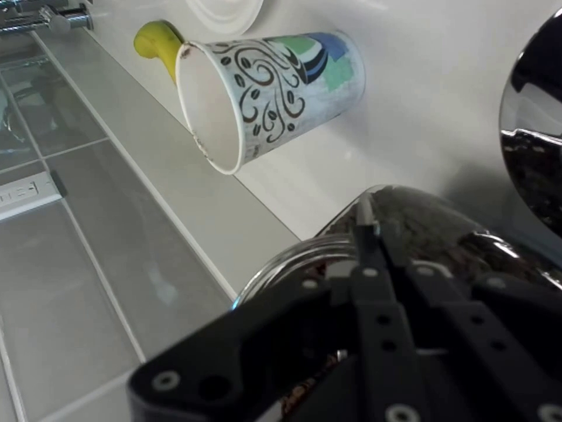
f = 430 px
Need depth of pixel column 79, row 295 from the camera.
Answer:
Depth: 45.9 cm.
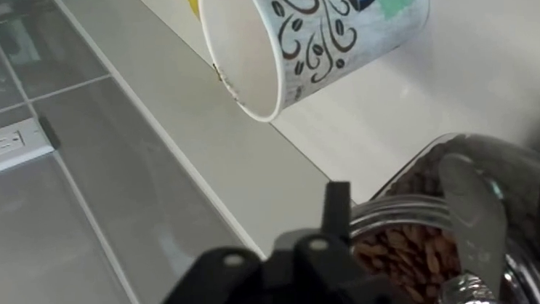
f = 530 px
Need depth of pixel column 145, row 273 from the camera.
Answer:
Depth: 47.1 cm.
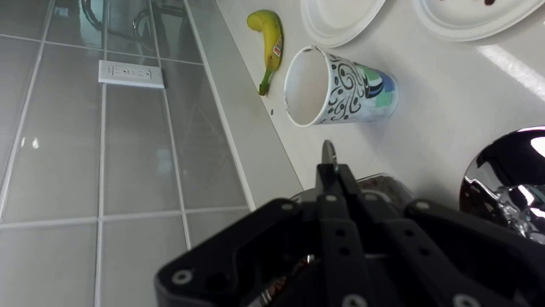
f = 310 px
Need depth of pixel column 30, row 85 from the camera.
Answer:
Depth: 51.0 cm.
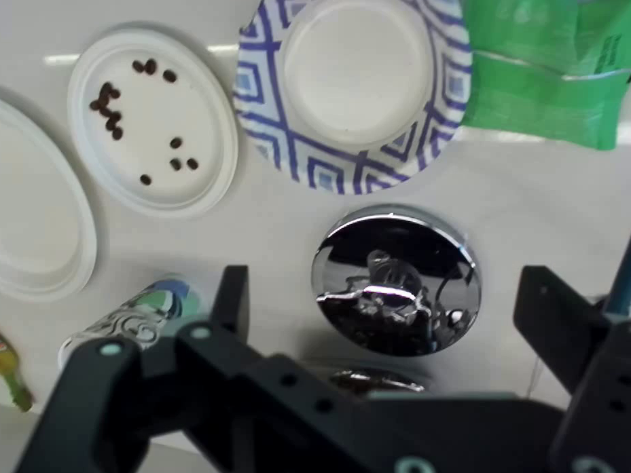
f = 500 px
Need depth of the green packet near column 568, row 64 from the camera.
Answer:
Depth: 27.6 cm.
